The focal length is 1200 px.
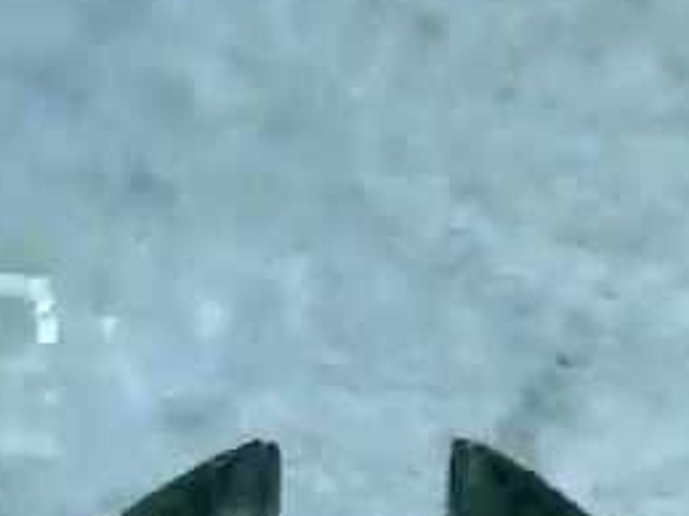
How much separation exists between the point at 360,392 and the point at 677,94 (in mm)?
71

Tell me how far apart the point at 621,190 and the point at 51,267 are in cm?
9.2

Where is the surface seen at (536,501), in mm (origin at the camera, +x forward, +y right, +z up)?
(122, 20, -25)

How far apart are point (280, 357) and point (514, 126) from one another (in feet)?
0.179

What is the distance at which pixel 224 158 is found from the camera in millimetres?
188

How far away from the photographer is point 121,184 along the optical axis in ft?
0.622

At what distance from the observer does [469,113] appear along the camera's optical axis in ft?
0.605

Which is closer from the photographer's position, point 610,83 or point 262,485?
point 262,485

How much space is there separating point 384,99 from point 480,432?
6.0 centimetres

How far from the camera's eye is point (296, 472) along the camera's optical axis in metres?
0.207

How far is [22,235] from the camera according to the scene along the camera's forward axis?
19.3cm

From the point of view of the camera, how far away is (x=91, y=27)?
0.181 meters

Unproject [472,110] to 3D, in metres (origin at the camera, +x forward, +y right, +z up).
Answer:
(0.184, 0.020, 0.023)

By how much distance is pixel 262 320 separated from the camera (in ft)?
0.647

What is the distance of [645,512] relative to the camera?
8.22 inches

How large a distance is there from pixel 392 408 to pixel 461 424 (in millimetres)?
12

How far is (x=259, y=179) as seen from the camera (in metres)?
0.189

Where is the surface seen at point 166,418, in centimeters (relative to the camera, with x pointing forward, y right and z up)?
(20.4, -3.0, -2.7)

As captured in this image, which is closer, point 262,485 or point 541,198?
point 262,485

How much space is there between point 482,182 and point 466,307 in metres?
0.022
